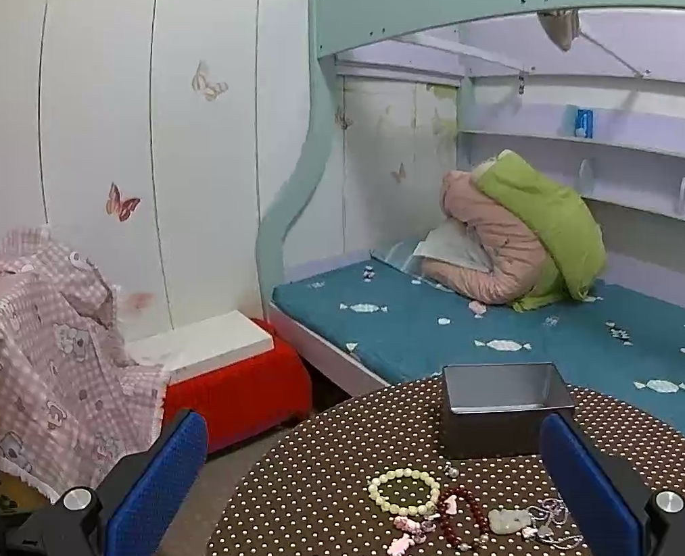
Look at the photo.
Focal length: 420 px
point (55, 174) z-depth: 1.08 m.
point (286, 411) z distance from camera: 1.42 m.
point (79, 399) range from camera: 0.84 m.
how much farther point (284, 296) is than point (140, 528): 1.52 m.
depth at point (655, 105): 1.23 m.
